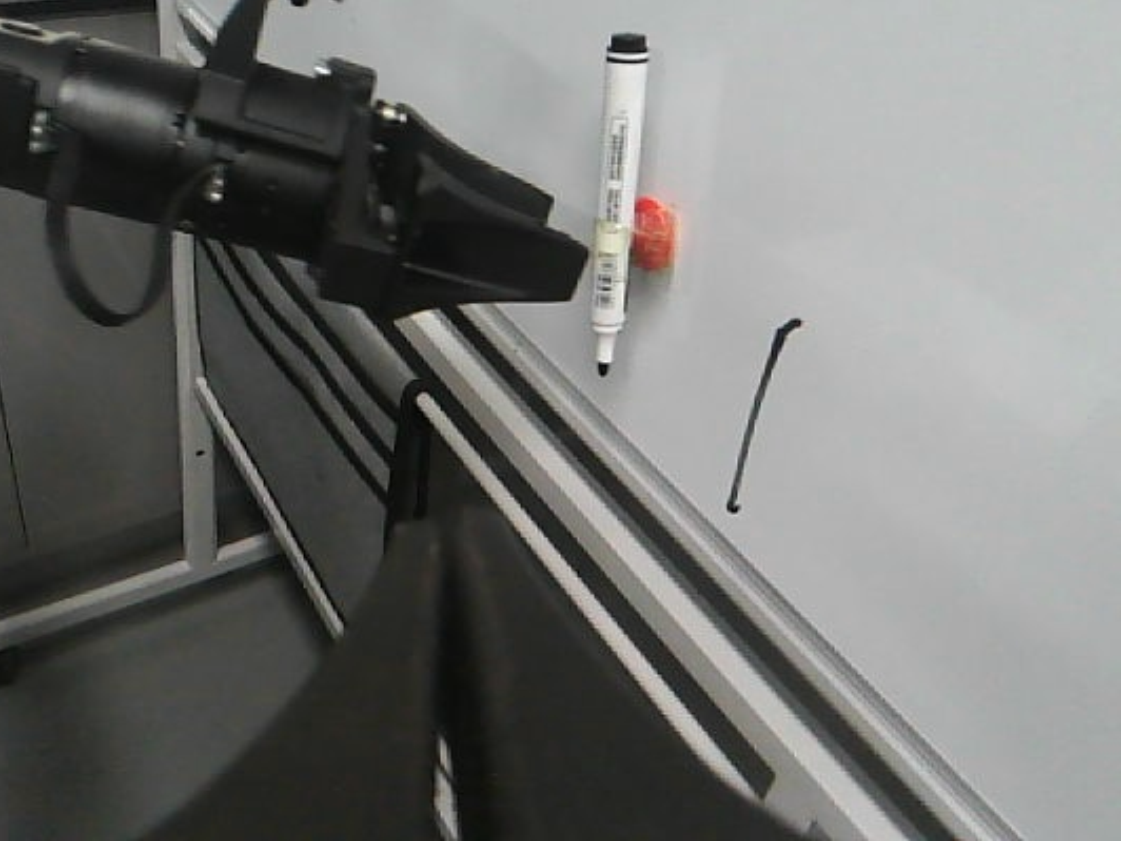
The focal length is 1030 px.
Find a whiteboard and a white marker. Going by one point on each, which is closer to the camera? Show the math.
Whiteboard: pixel (879, 9), depth ≈ 30.3 cm
White marker: pixel (626, 55), depth ≈ 38.6 cm
Depths: 30.3 < 38.6
Answer: whiteboard
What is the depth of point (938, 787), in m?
0.342
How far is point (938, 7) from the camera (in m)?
0.287
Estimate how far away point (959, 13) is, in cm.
28.2
